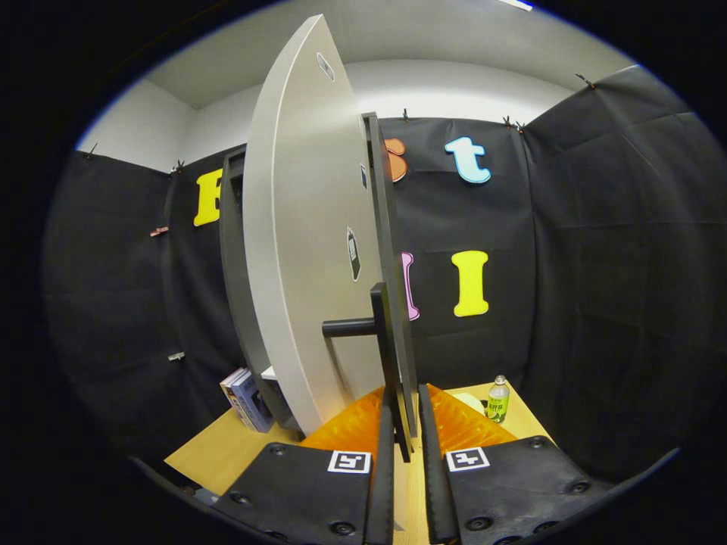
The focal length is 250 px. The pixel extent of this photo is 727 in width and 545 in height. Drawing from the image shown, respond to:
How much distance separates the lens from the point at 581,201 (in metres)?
0.597

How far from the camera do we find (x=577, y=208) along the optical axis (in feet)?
2.056

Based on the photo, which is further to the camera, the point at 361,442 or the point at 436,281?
the point at 436,281

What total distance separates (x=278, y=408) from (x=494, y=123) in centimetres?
156.0

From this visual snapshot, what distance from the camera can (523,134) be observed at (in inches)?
33.40

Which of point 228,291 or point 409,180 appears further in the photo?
point 409,180

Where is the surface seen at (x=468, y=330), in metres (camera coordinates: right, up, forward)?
(0.430, -0.277, 0.937)

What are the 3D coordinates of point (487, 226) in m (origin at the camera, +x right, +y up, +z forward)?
(0.499, 0.222, 0.911)

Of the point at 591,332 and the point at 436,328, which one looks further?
the point at 436,328

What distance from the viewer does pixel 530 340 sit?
90.9cm

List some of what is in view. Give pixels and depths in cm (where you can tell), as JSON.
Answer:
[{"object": "dark bar handle", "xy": [384, 356]}, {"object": "wooden table", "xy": [216, 454]}, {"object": "shoe cabinet door", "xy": [307, 250]}, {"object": "drink bottle", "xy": [497, 399], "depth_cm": 49.3}]

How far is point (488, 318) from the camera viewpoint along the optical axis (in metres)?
0.926

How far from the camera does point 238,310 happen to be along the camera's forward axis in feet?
1.653

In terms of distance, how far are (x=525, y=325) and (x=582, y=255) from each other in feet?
1.484

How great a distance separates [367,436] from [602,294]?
0.905 m

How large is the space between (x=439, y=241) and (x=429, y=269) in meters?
0.134

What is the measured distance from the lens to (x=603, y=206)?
498 mm

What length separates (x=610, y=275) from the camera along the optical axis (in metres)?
0.496
